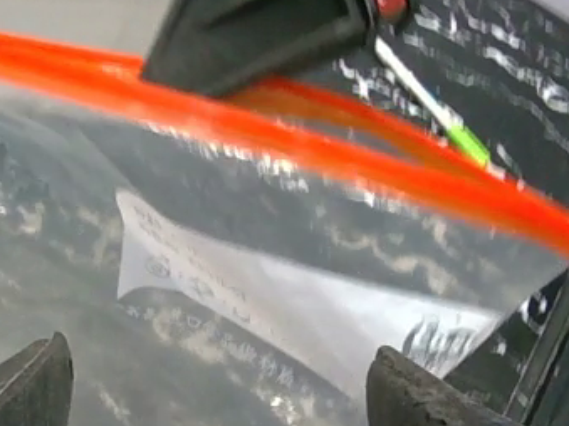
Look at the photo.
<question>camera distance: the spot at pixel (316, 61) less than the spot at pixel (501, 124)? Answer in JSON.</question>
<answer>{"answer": true}</answer>
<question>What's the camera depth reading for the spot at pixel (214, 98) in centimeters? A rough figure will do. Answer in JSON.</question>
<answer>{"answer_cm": 24}</answer>
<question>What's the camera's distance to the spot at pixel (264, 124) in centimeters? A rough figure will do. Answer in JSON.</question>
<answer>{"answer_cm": 20}</answer>
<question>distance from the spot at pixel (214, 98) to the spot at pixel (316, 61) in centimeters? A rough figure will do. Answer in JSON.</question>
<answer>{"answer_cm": 3}</answer>
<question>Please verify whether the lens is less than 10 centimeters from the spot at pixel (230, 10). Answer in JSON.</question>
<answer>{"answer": false}</answer>
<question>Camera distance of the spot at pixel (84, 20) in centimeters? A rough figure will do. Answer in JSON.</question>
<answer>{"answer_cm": 41}</answer>
